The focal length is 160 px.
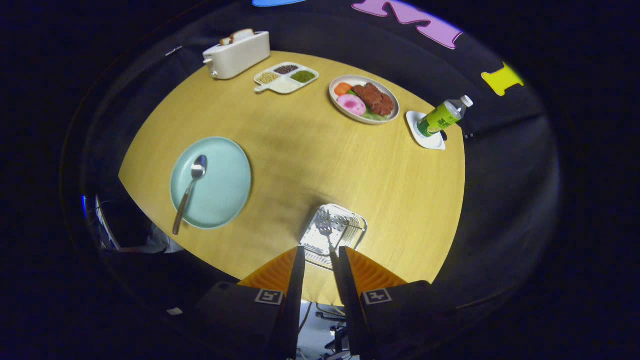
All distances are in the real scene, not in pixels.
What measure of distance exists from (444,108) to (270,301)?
1.513 feet

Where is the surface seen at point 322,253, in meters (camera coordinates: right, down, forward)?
(-0.002, 0.144, 0.286)

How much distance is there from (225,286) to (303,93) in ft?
1.554

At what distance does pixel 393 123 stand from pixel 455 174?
0.273m

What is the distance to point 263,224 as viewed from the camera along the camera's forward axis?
29.9 centimetres

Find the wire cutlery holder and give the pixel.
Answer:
(349, 228)

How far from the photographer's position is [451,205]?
1.201 feet

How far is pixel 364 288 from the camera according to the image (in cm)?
7.7

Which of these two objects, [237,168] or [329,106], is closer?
[237,168]

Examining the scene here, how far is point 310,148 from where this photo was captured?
13.53 inches

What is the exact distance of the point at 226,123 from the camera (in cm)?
32.9

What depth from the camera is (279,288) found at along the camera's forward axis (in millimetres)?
76

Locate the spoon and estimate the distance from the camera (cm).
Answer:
[199,167], 28.9 cm

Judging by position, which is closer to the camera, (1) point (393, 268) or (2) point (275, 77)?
(1) point (393, 268)

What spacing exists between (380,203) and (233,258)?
34.4 cm

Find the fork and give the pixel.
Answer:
[327, 232]

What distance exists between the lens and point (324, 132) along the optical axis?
1.171 ft

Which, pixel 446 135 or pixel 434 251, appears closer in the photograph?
pixel 434 251

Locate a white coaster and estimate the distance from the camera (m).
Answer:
[423, 141], 0.387 m

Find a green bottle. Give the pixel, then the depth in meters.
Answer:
(443, 117), 0.281 meters

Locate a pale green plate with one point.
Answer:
(225, 185)

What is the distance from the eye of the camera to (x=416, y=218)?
34.1cm

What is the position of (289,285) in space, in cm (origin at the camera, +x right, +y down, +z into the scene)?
(-2.1, 6.8, 8.0)
